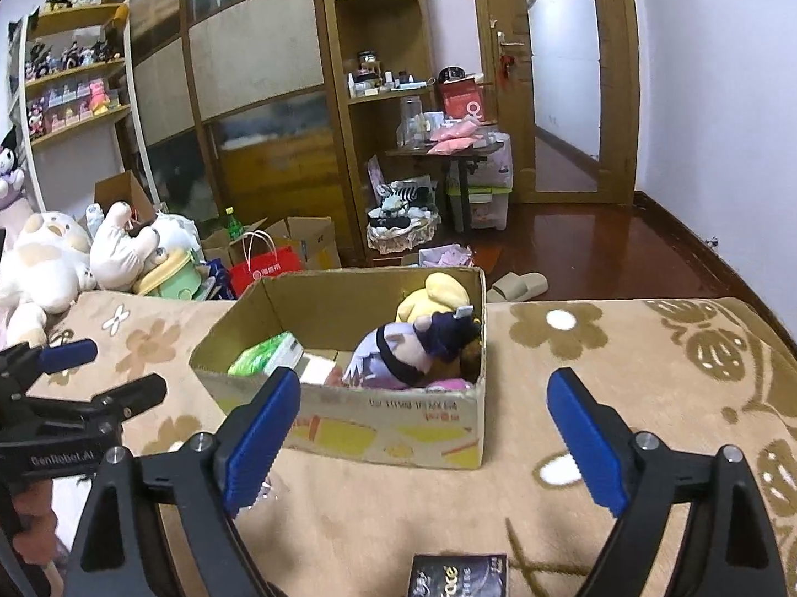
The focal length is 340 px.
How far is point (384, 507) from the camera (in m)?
0.228
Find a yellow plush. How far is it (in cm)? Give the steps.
Position in the image: (442, 293)
Endpoints: (400, 303), (463, 287)
Span in pixels = √((463 − 400)² + (303 − 287)²) = 65 px
Real span ≈ 5.8 cm
Distance from the camera = focal length × real span / span in pixels = 340 × 5.8 / 65 = 30.3 cm
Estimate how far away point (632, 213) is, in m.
1.760
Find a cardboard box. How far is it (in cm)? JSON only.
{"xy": [414, 428], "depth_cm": 22.0}
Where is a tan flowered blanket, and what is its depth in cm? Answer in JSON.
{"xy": [699, 373], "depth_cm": 26.7}
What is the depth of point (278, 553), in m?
0.187
